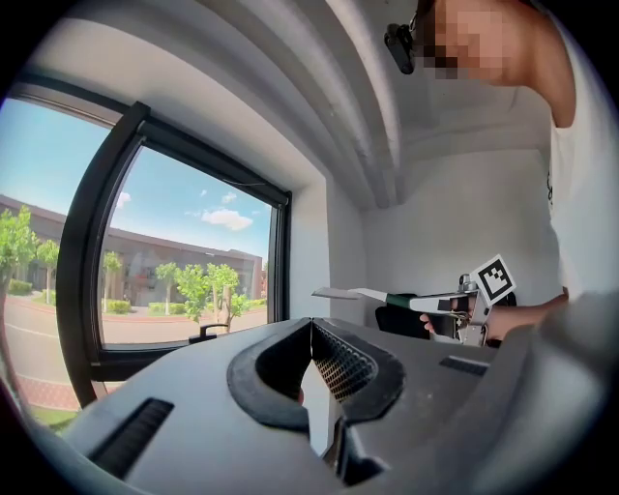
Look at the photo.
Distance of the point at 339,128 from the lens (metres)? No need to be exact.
0.70 metres
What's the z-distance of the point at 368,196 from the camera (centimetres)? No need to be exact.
143 centimetres
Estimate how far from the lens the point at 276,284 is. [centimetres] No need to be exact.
81 centimetres
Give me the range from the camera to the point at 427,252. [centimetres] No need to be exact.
125 centimetres
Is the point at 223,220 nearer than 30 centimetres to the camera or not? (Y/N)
N
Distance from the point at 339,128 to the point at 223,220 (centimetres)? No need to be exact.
82 centimetres
